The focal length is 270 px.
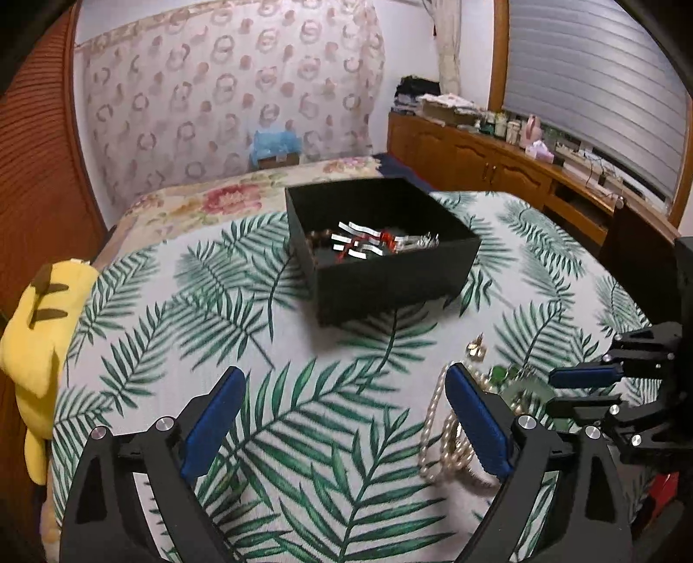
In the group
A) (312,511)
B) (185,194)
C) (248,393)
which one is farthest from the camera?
(185,194)

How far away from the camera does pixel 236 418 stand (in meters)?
0.14

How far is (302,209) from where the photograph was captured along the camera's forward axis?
0.24 meters

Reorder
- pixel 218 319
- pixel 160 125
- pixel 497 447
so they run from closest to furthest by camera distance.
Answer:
pixel 497 447
pixel 218 319
pixel 160 125

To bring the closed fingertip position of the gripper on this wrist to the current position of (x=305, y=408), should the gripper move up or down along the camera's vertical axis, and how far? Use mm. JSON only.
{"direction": "down", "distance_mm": 32}

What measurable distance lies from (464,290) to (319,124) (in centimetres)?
204.0

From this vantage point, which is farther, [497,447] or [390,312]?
[390,312]

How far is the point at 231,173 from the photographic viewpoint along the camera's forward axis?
175.3cm

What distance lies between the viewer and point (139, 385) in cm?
14.3

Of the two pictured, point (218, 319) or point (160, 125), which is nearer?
point (218, 319)

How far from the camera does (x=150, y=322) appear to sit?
7.24 inches

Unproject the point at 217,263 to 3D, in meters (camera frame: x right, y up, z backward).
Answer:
(-0.127, 0.031, -0.239)

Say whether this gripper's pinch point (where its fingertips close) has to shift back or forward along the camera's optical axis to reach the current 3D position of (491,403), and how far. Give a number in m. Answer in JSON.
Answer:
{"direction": "back", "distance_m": 0.051}

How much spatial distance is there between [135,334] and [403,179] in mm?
297

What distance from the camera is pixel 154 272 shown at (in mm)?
230

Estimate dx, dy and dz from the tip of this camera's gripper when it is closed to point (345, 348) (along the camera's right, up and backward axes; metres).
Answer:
(0.000, -0.001, -0.047)

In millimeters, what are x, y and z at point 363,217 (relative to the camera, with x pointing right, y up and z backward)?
(18, 82, -272)

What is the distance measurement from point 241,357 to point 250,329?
2.5 centimetres

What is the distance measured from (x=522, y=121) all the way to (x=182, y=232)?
2.04m

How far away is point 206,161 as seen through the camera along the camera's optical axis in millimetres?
1598

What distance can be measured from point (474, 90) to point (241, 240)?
7.128 ft

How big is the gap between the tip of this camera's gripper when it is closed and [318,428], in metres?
0.04

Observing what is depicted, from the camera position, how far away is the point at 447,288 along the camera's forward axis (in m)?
0.21

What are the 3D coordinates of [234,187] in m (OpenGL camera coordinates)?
(-0.516, 0.495, -1.080)

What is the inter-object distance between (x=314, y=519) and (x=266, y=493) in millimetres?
29

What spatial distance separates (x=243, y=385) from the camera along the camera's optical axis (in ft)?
0.36
